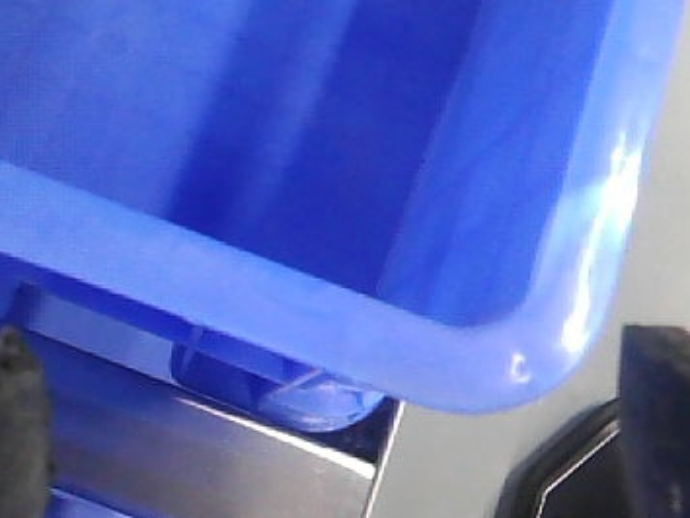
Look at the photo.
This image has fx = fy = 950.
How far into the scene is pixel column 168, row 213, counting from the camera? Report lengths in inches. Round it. 13 inches
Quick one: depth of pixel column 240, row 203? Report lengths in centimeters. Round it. 34 centimeters
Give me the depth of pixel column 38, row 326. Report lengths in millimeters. 312 millimeters
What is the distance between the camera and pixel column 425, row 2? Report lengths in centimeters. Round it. 37 centimeters
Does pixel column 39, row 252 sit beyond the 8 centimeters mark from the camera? yes
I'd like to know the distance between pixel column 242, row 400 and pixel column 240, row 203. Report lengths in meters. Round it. 0.07 meters
